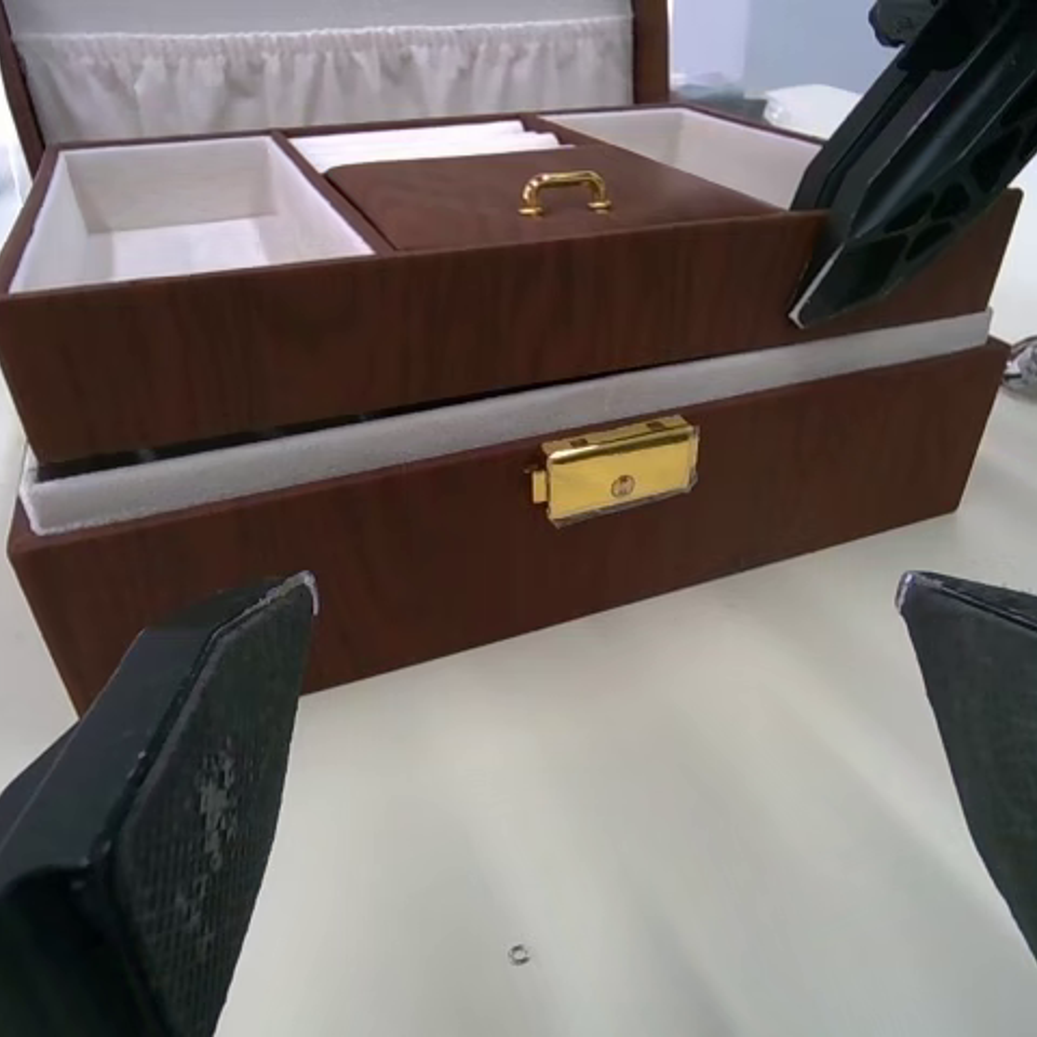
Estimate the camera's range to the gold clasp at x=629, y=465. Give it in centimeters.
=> About 17 centimeters from the camera.
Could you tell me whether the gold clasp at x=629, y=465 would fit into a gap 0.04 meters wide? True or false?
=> True
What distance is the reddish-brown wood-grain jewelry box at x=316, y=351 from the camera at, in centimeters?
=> I'd estimate 15 centimeters.
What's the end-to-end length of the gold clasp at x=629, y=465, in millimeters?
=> Somewhere around 36 millimeters.
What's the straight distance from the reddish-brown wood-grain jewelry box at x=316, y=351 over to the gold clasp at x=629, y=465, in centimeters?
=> Approximately 7 centimeters.
